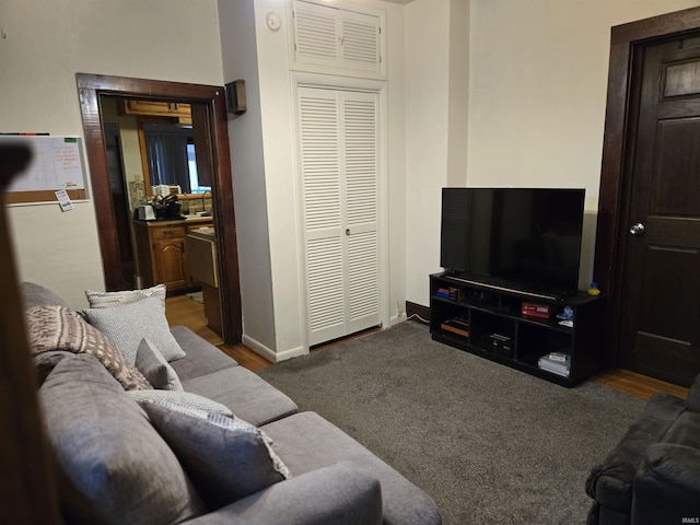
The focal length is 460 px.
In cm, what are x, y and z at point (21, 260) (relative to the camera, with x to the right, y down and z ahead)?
(-211, -1, 293)

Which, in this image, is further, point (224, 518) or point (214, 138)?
point (214, 138)

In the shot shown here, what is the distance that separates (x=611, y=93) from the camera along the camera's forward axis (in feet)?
9.64

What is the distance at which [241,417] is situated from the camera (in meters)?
1.90

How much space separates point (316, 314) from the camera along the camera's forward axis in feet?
12.3

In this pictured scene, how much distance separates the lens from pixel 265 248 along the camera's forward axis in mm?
3432

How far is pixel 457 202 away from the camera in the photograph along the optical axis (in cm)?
360

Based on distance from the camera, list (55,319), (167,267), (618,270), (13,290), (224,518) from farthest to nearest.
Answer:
(167,267) > (618,270) > (55,319) > (224,518) > (13,290)

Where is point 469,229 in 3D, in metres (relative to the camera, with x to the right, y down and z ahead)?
(0.93, -0.26, 3.54)

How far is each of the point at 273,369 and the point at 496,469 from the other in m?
1.76

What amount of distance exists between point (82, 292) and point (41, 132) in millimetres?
1057

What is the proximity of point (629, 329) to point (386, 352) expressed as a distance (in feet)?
5.63

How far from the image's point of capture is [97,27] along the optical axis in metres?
2.98

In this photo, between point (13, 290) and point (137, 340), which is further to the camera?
point (137, 340)

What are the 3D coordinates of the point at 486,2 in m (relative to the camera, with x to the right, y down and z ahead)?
(1.07, -2.05, 3.61)

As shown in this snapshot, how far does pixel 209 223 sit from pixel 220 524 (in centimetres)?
482

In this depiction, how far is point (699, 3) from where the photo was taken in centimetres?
255

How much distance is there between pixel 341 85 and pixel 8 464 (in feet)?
11.6

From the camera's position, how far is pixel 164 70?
3.27 m

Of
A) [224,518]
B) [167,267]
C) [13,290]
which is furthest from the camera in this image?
[167,267]

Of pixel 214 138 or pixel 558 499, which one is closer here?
pixel 558 499

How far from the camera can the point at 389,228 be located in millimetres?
4117

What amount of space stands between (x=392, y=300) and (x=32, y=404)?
3.86m
